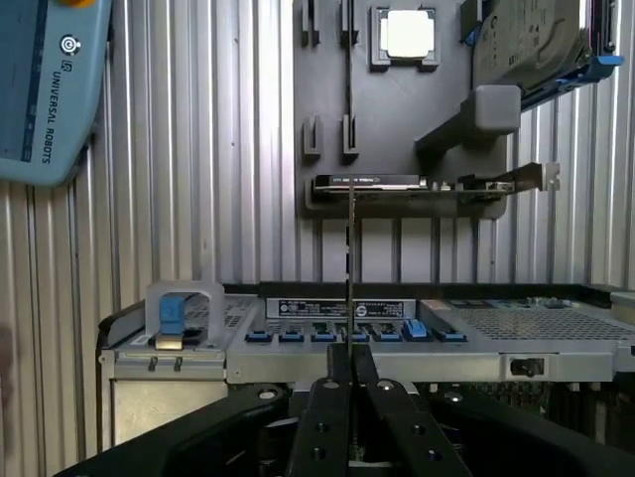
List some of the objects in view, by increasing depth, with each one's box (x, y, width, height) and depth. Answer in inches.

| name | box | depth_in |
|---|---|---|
| metal server chassis | [58, 344, 577, 133] | 3.8 |
| hard disk drive | [473, 0, 150, 108] | 10.3 |
| processor chip | [380, 10, 55, 49] | 14.1 |

